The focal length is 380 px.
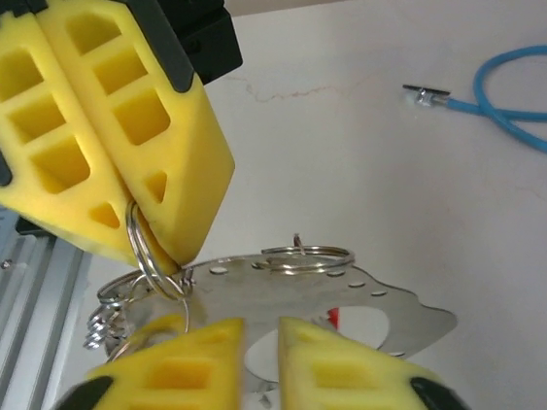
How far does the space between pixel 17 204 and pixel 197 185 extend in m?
0.04

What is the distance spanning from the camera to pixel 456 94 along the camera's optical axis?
39.8 cm

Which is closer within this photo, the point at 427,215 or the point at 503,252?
the point at 503,252

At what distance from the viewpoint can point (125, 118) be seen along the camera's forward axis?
0.276 ft

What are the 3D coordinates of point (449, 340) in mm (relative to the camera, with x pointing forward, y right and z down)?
(255, 115, 89)

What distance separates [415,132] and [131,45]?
0.33 metres

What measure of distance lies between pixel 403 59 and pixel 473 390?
349mm

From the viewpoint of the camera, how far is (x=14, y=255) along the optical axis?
1.075 ft

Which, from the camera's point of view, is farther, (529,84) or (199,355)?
(529,84)

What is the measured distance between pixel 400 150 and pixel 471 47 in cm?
19.2

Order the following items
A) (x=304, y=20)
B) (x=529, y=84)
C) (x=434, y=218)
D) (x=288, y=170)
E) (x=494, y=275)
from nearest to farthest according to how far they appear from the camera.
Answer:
1. (x=494, y=275)
2. (x=434, y=218)
3. (x=288, y=170)
4. (x=529, y=84)
5. (x=304, y=20)

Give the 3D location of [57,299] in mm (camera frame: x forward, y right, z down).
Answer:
(301, -175, 77)

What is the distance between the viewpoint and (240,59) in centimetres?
14.9

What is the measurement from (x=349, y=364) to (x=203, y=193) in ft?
0.16

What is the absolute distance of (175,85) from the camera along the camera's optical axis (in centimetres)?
8.4

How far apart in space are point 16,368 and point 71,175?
26.3cm

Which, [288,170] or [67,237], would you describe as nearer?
[67,237]

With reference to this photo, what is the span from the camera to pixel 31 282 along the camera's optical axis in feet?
1.02

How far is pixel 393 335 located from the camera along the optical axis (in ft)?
0.82

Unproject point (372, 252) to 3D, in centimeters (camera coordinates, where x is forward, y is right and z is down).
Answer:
(29.8, 7.6, 3.6)

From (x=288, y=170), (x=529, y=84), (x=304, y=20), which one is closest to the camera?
(x=288, y=170)

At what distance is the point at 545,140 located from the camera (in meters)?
0.35

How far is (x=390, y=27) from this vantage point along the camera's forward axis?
487mm
